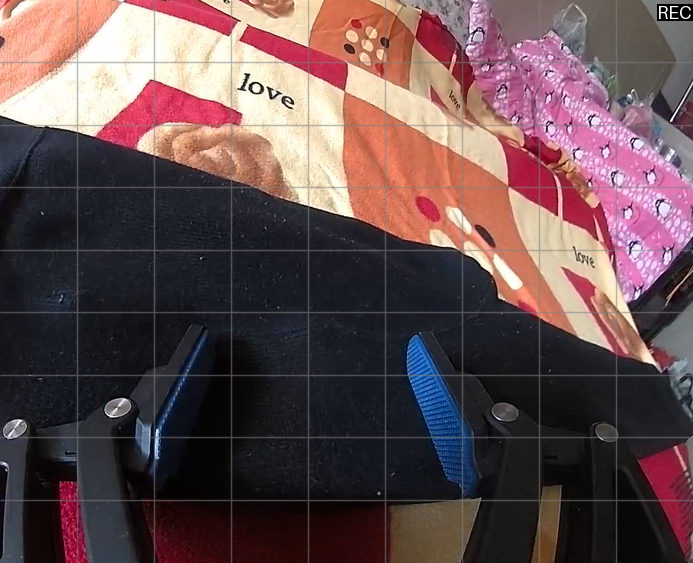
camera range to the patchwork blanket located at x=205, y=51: 11.2 inches.
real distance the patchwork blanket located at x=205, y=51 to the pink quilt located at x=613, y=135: 47.1 inches.
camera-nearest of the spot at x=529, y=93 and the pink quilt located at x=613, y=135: The pink quilt located at x=613, y=135.
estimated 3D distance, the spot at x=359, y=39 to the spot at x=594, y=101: 37.8 inches.
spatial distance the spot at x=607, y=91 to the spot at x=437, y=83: 37.4 inches.
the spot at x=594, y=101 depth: 40.8 inches.
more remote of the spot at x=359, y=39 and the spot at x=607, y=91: The spot at x=607, y=91.
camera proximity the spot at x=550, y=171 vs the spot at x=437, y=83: The spot at x=550, y=171.
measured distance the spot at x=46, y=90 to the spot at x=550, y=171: 25.8 inches.
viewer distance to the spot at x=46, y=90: 6.9 inches.
